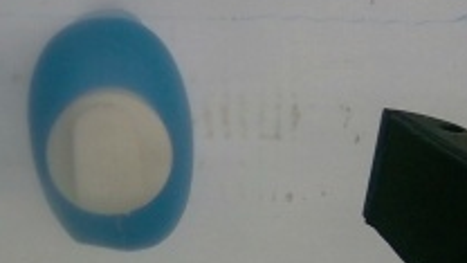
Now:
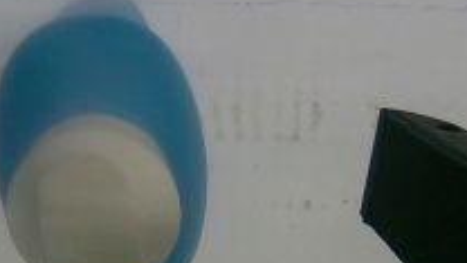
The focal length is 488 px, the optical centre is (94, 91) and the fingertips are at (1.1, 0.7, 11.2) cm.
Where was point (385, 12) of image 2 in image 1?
[352, 25]
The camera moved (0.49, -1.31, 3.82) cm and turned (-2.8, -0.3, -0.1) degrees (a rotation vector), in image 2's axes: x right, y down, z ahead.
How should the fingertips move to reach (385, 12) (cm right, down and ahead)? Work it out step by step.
In image 1: (352, 25)
Lens distortion: small
Without the rotation = (352, 25) rotated by (2.8, 0.3, 0.1) degrees = (357, 1)
Parallax in x = 357 − 385 = -28 px
Pixels from centre = 357 − 94 = 263 px
Depth = (focal length × move right − pixels from centre × move ahead) / parallax = (488 × 0.49 − 263 × 3.82) / (-28) = (239.12 − 1004.66) / (-28) = -765.54 / (-28) = 27.3 cm
Right of the camera ≈ 16.5 cm
Down from the camera ≈ -4.5 cm
Offset = (right, down, depth) − fingertips = (16.5, -4.5, 27.3) − (1.1, 0.7, 11.2) = (15.4, -5.2, 16.1) cm
Between the fingers? no
